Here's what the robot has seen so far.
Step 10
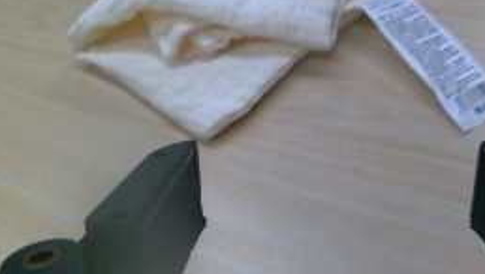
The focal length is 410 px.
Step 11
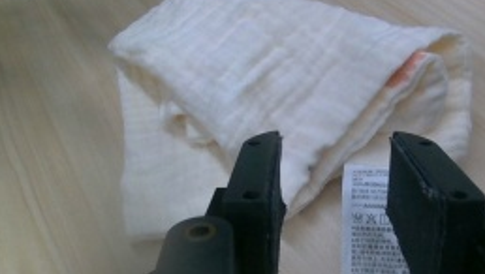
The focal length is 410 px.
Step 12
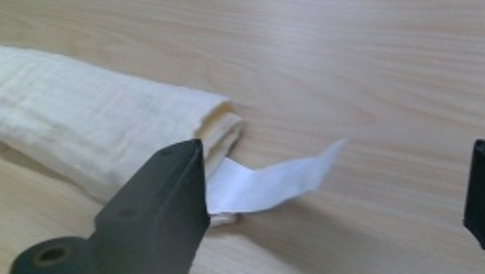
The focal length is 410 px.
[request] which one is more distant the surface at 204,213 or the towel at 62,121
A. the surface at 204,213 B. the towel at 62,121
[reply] B
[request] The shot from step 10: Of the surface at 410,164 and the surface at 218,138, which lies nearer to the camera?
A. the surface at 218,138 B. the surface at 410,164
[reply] B
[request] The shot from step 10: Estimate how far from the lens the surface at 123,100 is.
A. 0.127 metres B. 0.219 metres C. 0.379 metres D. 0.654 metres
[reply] B
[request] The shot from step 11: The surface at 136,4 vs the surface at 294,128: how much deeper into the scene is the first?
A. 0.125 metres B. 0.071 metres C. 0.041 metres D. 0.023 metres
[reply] A
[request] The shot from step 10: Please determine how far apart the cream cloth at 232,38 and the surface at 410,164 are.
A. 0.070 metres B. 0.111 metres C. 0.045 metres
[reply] B
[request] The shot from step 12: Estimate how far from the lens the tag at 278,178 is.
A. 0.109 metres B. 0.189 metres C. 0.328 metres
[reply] B
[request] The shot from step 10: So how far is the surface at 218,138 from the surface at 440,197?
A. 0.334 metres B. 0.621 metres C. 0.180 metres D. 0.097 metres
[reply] D
